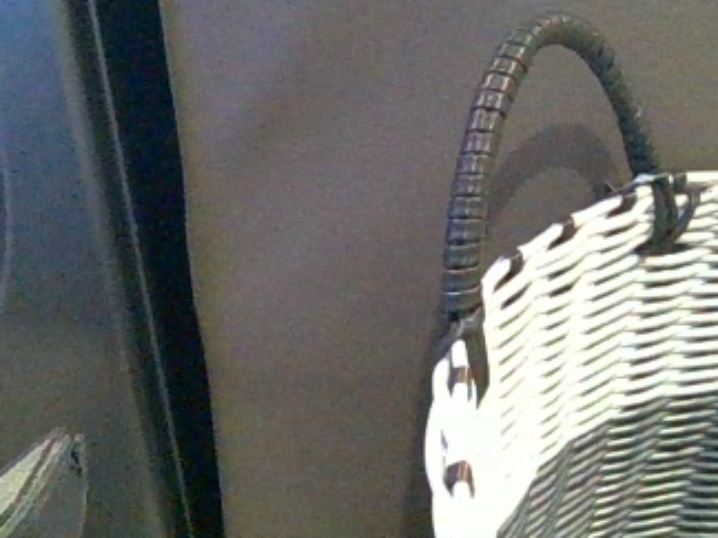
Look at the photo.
depth to the surface at [209, 71]:
37.5 cm
the surface at [289, 5] z-depth:
35.5 cm
farther from lens, the surface at [242, 322] or the surface at [568, 167]:
the surface at [242, 322]
the surface at [595, 249] camera distance:
33.8 cm
camera range to the surface at [645, 330]:
39.0 cm
